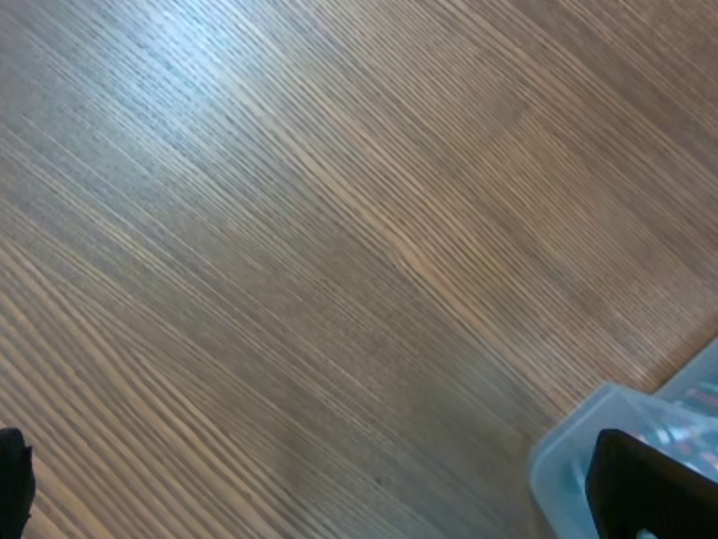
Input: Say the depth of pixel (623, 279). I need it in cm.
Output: 30.0
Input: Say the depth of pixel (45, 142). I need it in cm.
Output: 26.9
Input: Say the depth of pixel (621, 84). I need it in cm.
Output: 28.9
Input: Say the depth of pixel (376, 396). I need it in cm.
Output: 29.6
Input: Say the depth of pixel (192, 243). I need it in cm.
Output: 28.0
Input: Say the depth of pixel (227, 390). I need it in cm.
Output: 28.9
